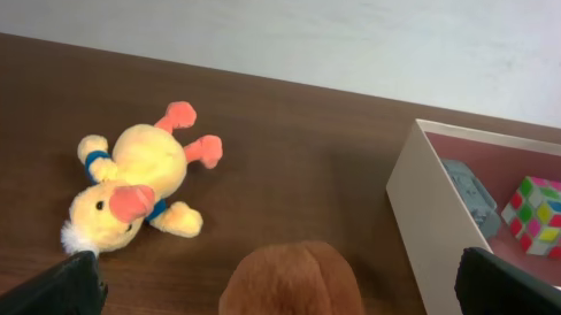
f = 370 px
[INFO] gap fingertips the brown plush: 10 centimeters
[INFO] left or right from the gripper to the cube: right
[INFO] jaw tips to the cube forward along the gripper's pointing direction: 20 centimeters
